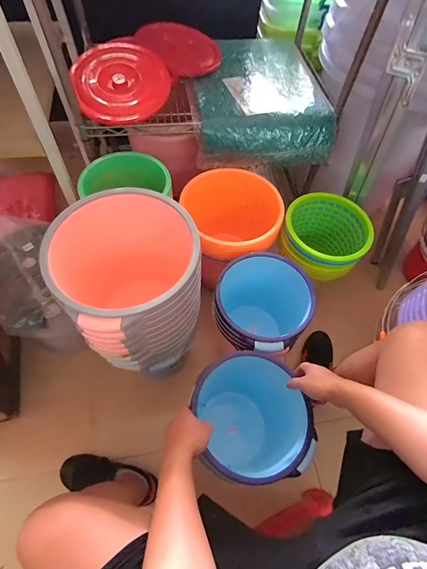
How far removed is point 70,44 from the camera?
41.60 inches

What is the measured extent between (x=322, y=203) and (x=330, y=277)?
0.789ft

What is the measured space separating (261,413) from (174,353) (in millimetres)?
359

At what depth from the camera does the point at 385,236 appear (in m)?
1.13

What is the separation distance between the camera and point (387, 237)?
1.12m

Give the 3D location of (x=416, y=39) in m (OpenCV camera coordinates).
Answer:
(0.423, -0.511, 0.643)

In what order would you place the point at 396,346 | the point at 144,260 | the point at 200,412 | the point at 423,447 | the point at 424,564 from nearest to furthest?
the point at 424,564 < the point at 423,447 < the point at 396,346 < the point at 144,260 < the point at 200,412

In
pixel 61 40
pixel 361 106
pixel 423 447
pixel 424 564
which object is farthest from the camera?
pixel 61 40

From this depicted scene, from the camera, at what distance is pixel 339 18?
0.84m

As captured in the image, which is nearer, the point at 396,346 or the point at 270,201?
the point at 396,346

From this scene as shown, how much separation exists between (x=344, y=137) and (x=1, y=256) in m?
1.11

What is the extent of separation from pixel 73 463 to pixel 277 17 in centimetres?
163.2

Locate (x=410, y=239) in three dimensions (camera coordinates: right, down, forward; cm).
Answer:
(73.5, -16.8, 115.3)

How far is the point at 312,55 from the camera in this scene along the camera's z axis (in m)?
1.21

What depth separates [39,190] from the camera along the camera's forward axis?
111.4cm

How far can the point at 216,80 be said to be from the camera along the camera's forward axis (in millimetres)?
962

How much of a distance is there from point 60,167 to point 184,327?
53.5cm

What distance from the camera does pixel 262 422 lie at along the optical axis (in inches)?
33.71

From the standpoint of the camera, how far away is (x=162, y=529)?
38.2cm

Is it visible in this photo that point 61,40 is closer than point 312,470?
No

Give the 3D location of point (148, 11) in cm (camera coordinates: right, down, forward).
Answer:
(-24.0, -101.4, 114.7)

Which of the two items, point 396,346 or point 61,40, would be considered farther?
point 61,40

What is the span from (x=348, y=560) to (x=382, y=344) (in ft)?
1.23
